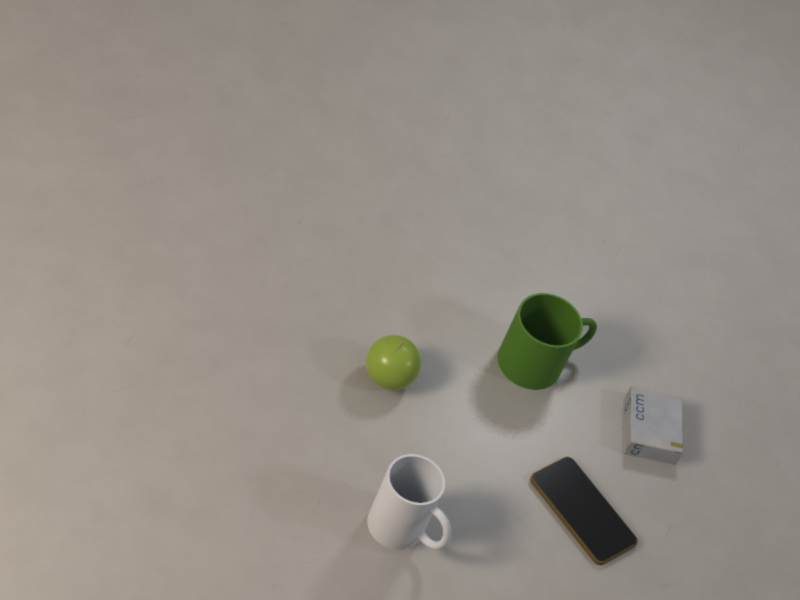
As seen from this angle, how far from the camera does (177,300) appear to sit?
2390mm

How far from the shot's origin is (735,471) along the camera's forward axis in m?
2.438

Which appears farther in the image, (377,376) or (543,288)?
(543,288)

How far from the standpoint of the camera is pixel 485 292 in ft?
8.277

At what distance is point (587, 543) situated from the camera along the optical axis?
230.2 centimetres

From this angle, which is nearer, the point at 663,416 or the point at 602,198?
the point at 663,416

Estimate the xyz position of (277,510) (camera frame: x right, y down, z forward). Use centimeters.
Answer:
(-14.4, 24.8, 223.4)

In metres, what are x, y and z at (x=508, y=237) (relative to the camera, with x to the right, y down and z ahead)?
(0.149, -0.086, 2.595)

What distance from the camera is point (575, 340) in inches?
93.89

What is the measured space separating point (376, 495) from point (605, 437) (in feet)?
1.155

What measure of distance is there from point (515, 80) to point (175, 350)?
29.29 inches

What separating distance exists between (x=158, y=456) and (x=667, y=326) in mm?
740

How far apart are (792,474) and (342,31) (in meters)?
0.912

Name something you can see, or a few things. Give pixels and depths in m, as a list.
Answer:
- mug [412,516]: 2.183 m
- box [653,425]: 2.415 m

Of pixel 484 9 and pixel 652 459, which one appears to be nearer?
pixel 652 459

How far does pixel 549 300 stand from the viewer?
242.9cm

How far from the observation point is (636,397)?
243.6 centimetres

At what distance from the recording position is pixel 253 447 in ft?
7.481
